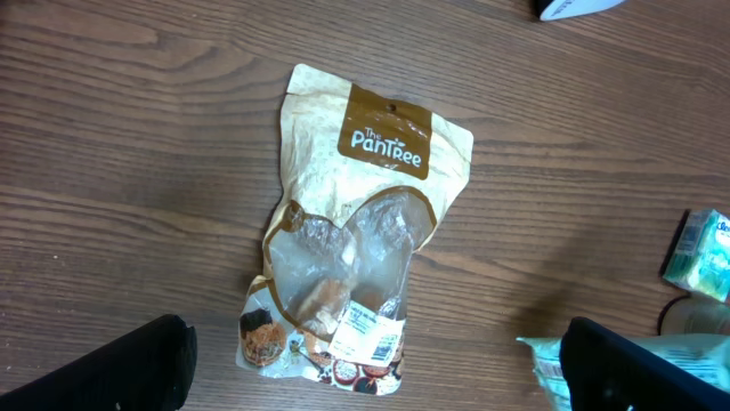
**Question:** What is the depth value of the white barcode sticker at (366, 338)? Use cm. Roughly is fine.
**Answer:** 27 cm

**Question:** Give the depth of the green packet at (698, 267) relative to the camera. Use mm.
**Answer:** 342 mm

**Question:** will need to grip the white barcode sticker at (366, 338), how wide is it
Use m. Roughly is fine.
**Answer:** 0.05 m

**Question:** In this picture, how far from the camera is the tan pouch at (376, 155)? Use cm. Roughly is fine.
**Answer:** 26 cm

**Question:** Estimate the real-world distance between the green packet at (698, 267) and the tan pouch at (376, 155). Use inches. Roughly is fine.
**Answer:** 13 in

